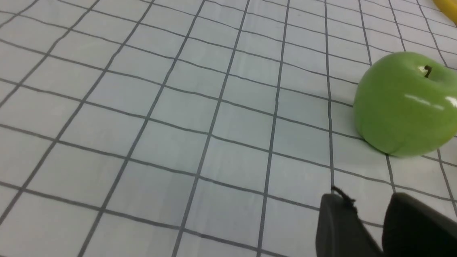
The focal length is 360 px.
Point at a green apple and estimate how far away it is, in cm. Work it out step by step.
Position in the image: (409, 103)
Endpoints: (383, 152), (434, 60)
Size in the image = √((434 - 383)² + (152 - 60)²) = 105 px
Actual size ≈ 7.9 cm
Depth = focal length × actual size / size in the image = 360 × 7.9 / 105 = 27.1 cm
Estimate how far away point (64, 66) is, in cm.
28.8
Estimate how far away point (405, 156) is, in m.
0.298
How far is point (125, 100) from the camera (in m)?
0.277
